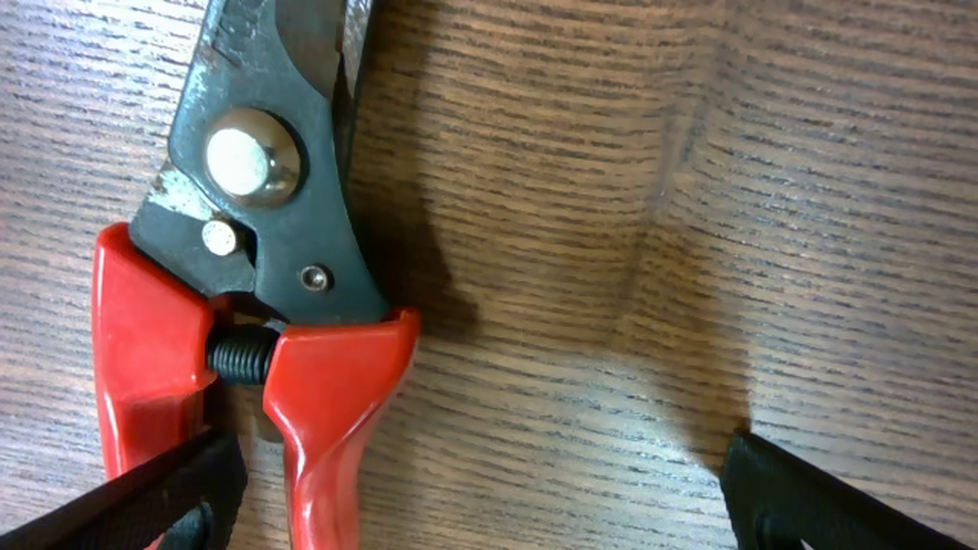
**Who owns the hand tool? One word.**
Unknown

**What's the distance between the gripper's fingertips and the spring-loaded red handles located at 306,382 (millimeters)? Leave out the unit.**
37

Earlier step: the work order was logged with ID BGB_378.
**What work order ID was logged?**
The logged work order ID was BGB_378.

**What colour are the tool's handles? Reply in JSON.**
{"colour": "red"}

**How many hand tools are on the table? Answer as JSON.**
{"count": 1}

